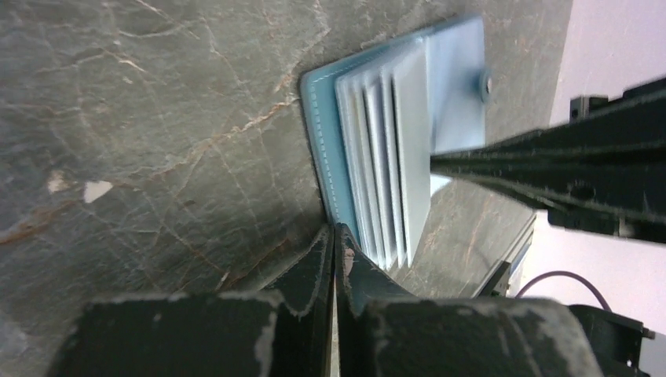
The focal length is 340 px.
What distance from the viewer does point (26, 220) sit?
0.07 m

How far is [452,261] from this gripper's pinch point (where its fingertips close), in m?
0.19

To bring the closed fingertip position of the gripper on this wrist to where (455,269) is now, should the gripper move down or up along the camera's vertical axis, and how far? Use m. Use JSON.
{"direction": "down", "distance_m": 0.055}

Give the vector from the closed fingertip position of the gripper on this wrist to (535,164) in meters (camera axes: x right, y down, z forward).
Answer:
(0.097, -0.031, 0.014)

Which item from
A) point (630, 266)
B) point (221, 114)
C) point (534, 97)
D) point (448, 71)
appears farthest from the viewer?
point (630, 266)

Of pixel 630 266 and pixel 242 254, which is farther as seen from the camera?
pixel 630 266

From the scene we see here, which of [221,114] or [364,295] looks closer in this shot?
[364,295]

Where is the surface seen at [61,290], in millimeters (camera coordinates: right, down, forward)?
(-65, 24, 79)

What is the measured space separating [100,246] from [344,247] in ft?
0.23

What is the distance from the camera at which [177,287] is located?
0.10 m

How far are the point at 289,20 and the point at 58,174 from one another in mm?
80

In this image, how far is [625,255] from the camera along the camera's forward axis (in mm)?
567

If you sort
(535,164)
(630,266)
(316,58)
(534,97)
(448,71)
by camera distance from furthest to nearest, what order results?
1. (630,266)
2. (534,97)
3. (448,71)
4. (535,164)
5. (316,58)

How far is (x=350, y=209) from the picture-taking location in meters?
0.15

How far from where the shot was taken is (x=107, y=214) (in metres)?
0.08

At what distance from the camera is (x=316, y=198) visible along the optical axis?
14.3cm

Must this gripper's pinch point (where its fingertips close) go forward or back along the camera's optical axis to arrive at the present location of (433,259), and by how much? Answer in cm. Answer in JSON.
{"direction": "forward", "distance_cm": 11.4}

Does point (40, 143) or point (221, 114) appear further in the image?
point (221, 114)

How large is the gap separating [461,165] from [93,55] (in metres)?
0.17

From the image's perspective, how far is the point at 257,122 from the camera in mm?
112

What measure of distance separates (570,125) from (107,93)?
0.17 metres

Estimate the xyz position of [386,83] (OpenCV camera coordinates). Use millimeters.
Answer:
(18, -41, 131)

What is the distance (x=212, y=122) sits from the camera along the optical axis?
3.94 inches

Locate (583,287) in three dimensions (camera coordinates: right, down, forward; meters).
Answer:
(0.451, 0.180, 0.620)

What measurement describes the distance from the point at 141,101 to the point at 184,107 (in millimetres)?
11

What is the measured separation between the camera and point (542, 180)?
0.16 meters

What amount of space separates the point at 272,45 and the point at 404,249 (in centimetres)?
11.4
